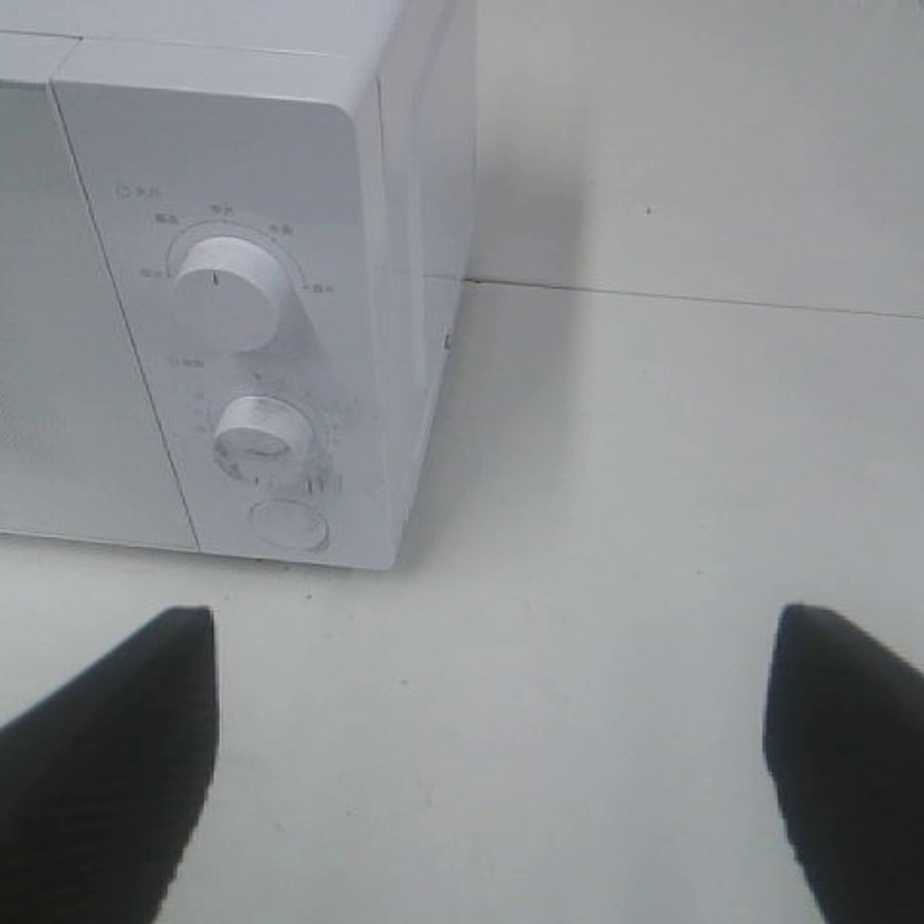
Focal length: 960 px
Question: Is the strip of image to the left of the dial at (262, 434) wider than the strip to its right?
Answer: No.

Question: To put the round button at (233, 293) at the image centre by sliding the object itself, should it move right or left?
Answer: Right.

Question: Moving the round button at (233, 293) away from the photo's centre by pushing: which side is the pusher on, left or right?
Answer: Right.

